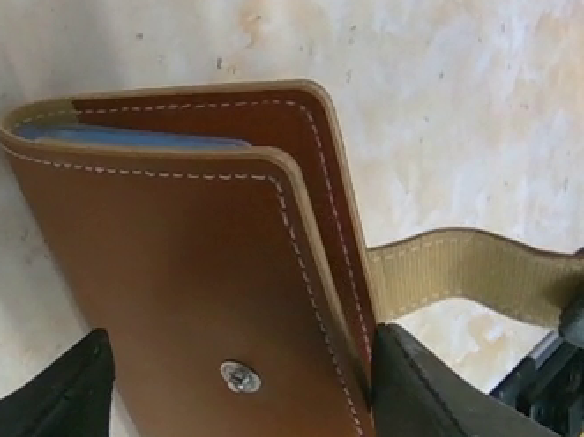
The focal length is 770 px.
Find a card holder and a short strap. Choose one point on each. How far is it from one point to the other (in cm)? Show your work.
Card holder: pixel (237, 289), depth ≈ 14.0 cm
Short strap: pixel (445, 263), depth ≈ 15.7 cm
Gap in the image plane ≈ 4.3 cm
Depth gap = 15.7 - 14.0 = 1.7 cm
Distance = sqrt(gap in the image plane^2 + depth gap^2) = sqrt(4.3^2 + 1.7^2) = 4.6 cm
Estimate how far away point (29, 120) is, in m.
0.165
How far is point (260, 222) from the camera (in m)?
0.125
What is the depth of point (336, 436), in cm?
15.3
